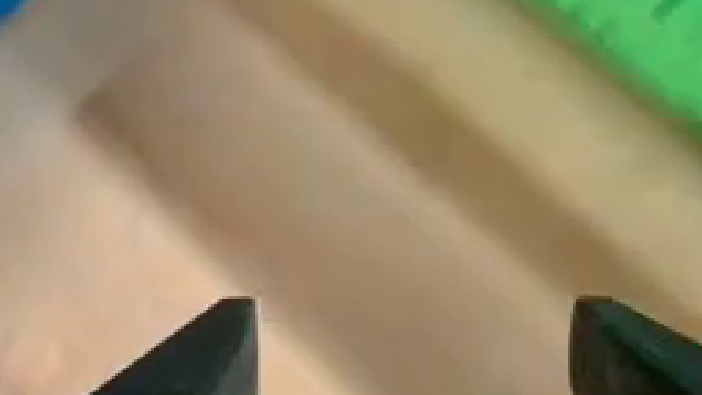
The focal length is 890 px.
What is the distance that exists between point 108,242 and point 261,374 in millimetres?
42

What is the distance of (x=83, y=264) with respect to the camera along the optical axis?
0.596 ft

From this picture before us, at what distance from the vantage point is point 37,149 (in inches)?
7.40

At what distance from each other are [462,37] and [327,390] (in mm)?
84

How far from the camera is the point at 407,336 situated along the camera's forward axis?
0.593ft

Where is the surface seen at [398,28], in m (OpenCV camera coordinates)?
(0.011, -0.038, 0.200)

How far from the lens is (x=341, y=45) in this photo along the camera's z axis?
19.8 cm

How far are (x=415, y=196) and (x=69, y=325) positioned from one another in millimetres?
76

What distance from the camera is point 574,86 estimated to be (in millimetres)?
198

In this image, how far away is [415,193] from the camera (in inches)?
7.46

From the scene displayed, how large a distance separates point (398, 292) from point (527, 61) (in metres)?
0.060

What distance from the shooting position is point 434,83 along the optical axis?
7.74 inches

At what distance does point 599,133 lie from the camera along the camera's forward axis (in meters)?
0.195

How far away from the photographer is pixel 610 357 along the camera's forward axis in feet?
0.301

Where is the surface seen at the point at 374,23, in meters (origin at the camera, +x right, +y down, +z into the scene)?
(0.005, -0.040, 0.200)

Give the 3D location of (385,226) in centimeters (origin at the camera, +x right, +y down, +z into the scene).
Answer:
(0.7, 0.6, 18.7)

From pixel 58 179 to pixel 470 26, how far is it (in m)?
0.097

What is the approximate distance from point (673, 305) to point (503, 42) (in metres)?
0.068
